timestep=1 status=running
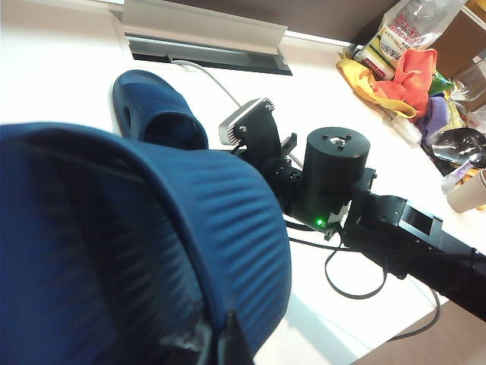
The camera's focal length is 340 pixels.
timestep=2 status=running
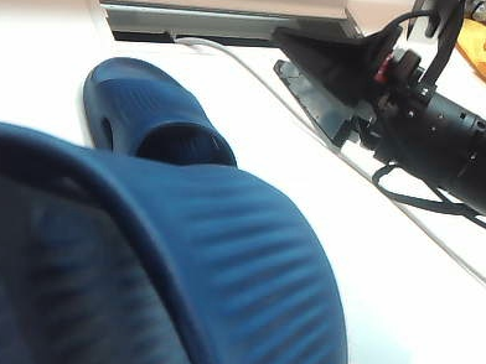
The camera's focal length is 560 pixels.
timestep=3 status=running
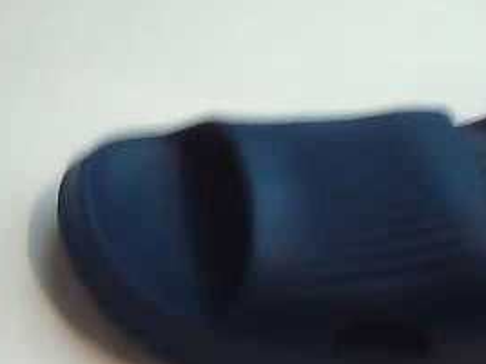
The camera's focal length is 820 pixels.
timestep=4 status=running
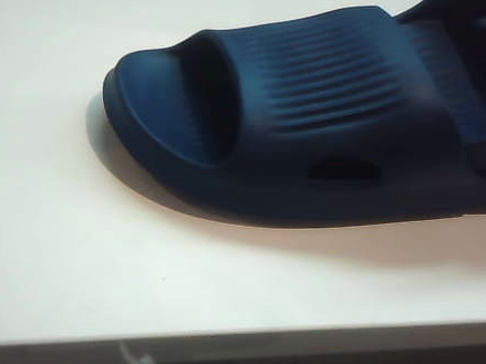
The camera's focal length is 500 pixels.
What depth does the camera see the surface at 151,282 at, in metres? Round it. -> 0.20m
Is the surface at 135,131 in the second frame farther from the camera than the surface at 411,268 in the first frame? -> Yes
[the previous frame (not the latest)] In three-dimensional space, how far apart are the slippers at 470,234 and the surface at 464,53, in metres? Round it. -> 0.26m
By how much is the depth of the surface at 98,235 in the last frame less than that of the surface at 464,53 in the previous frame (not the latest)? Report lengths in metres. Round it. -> 0.29m
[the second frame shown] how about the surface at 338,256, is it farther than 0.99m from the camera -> No
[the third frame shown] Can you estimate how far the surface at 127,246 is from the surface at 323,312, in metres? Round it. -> 0.07m
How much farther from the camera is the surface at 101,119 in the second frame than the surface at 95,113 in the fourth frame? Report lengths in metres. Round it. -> 0.25m
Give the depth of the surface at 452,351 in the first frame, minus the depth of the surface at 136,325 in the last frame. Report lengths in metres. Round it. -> 1.32m
